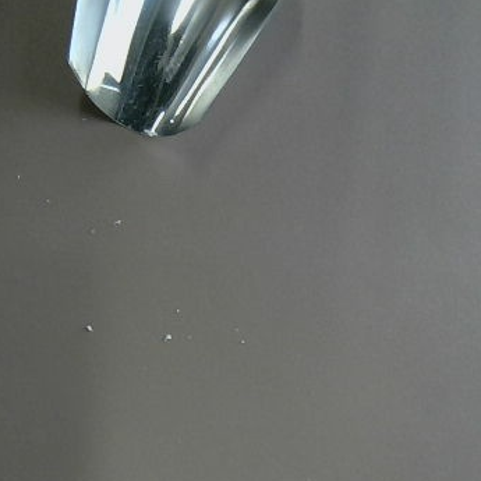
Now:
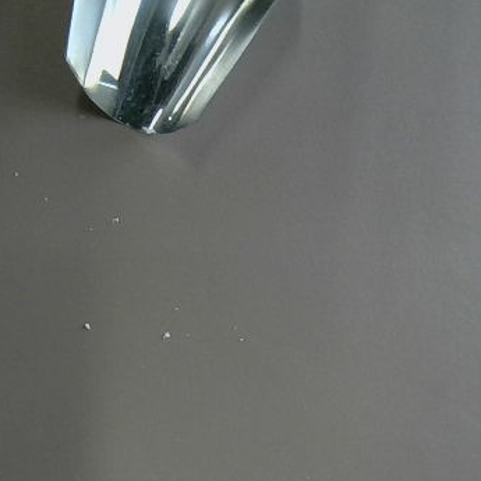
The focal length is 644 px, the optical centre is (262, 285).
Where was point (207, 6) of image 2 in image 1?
[208, 9]
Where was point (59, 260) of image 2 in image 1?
[61, 262]
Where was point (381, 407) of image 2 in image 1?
[382, 409]
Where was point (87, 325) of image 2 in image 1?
[88, 327]
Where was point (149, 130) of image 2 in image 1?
[151, 133]
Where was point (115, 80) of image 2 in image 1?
[117, 82]
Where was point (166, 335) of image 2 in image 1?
[168, 337]
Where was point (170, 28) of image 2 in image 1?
[172, 31]
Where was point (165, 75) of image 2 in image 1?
[167, 78]
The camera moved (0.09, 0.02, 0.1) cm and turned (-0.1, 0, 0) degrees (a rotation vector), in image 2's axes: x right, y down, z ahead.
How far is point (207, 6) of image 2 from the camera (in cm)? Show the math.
Match in image 1: (208, 9)
Lens distortion: small
Corrected for the turn = (208, 9) rotated by (0.1, 0, 0) degrees = (208, 8)
Parallax in y = 8 - 6 = 2 px, too small to triangulate
Estimated depth ≈ 29.6 cm
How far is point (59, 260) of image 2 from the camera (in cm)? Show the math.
Match in image 1: (61, 262)
Lens distortion: small
Corrected for the turn = (61, 262) rotated by (0.1, 0, 0) degrees = (61, 261)
Parallax in x = 61 - 59 = 2 px, too small to triangulate
Estimated depth ≈ 32.2 cm
